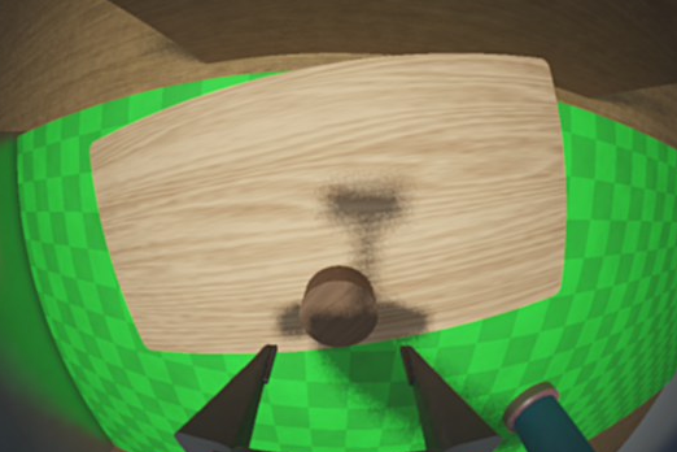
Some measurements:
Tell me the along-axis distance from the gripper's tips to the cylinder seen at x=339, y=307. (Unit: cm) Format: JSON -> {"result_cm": 5}
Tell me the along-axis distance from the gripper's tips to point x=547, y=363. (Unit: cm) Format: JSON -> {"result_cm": 7}
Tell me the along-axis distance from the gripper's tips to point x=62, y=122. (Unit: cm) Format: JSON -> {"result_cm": 10}
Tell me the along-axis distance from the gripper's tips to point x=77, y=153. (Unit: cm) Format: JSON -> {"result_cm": 10}
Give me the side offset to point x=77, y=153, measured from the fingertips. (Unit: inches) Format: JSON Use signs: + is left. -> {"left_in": 12}
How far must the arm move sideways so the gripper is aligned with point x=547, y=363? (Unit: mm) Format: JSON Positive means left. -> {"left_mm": -271}
